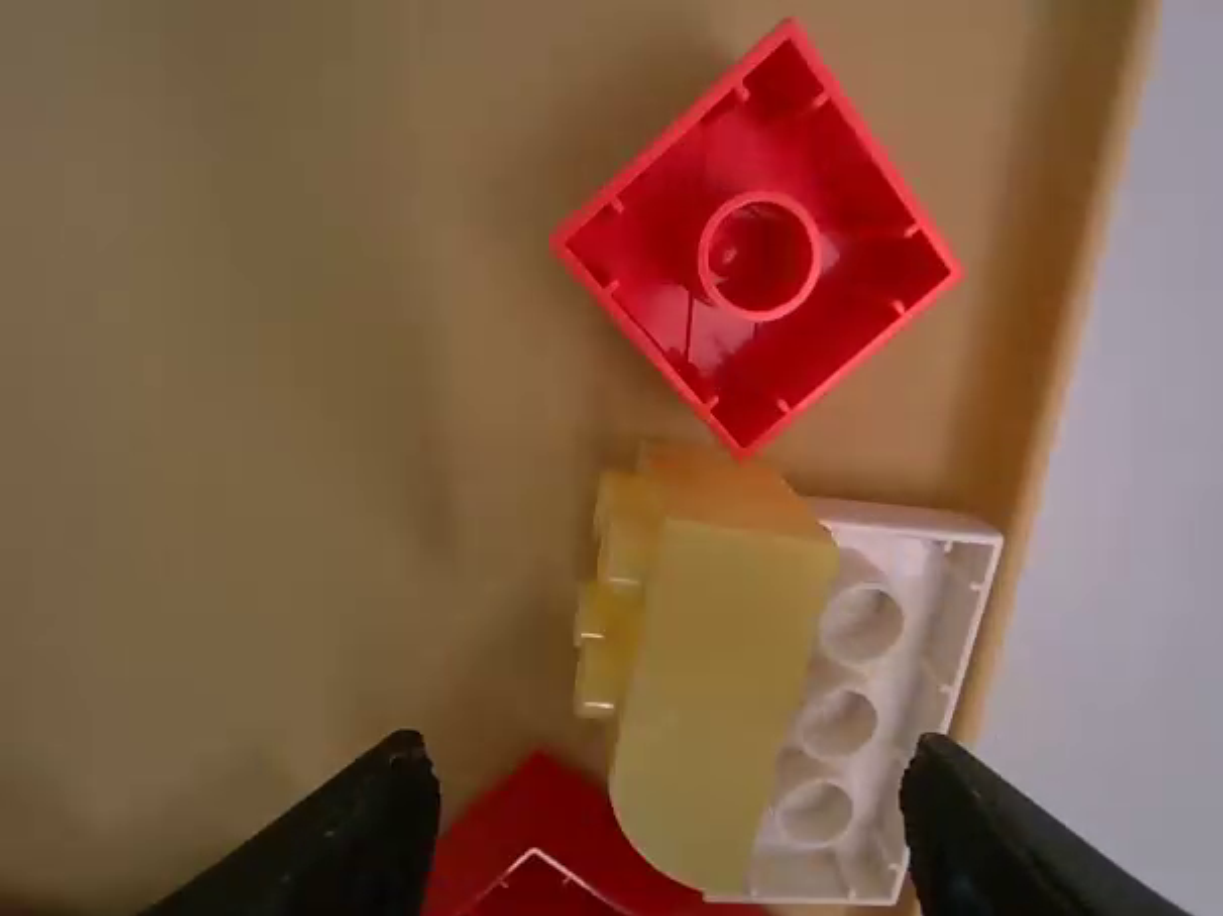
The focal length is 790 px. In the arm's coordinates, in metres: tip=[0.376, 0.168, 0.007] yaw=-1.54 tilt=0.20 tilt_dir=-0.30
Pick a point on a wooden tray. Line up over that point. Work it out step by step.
Wooden tray: at (307, 463)
Going straight down, the gripper lands at: (667, 777)
Offset right in the picture ≈ -0.047 m
Offset up in the picture ≈ 0.034 m
Picture right, in the arm's axes = (cos(yaw), sin(yaw)) = (cos(-1.54), sin(-1.54)) = (0.031, -1.000)
Picture up, in the arm's axes = (-sin(yaw), cos(yaw)) = (1.000, 0.031)
Move = offset right × picture right + offset up × picture up = -0.047 × (0.031, -1.000) + 0.034 × (1.000, 0.031) = (0.033, 0.048) m
Target = tip + move = (0.376, 0.168) + (0.033, 0.048) = (0.409, 0.216) m
Length of the move = √(0.033² + 0.048²) = 0.058 m
Already lined up (within 0.02 m)? 0.058 ≥ 0.02, so no
